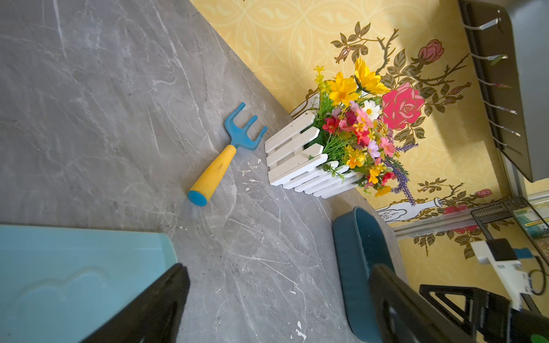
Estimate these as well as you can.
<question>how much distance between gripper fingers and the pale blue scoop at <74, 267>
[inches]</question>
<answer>6.4 inches, roughly.</answer>
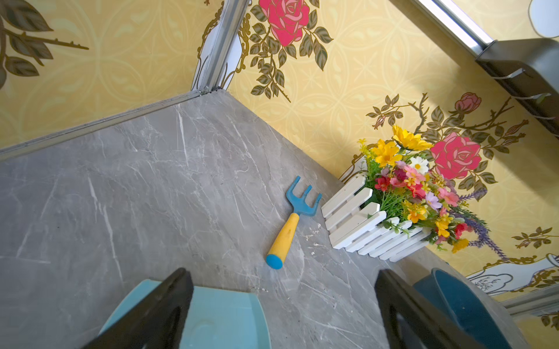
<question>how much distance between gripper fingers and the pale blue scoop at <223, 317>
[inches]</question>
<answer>6.2 inches, roughly.</answer>
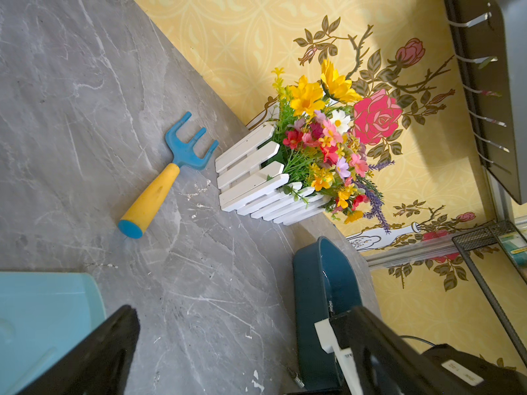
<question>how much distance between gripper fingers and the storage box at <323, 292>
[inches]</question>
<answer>12.0 inches, roughly.</answer>
